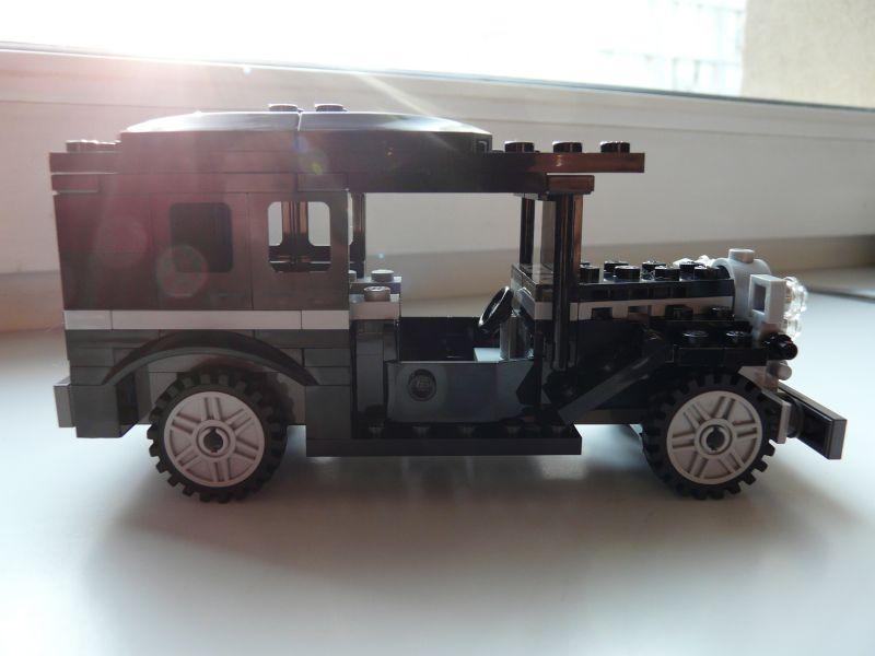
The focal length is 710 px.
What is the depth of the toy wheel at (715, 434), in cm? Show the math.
Endpoints: (640, 434), (771, 434)
Physical span ~ 2.5 cm
Span in the image = 771 - 640 = 131 px
Distance = focal length * physical span / span in the image = 710 * 2.5 / 131 = 13.5 cm
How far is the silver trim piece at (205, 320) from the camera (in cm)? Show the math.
Endpoints: (111, 320), (300, 320)
Physical span ~ 3.3 cm
Span in the image = 300 - 111 = 189 px
Distance = focal length * physical span / span in the image = 710 * 3.3 / 189 = 12.4 cm
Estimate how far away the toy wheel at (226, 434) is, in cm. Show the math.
Endpoints: (147, 434), (287, 434)
Physical span ~ 2.6 cm
Span in the image = 287 - 147 = 140 px
Distance = focal length * physical span / span in the image = 710 * 2.6 / 140 = 13.2 cm
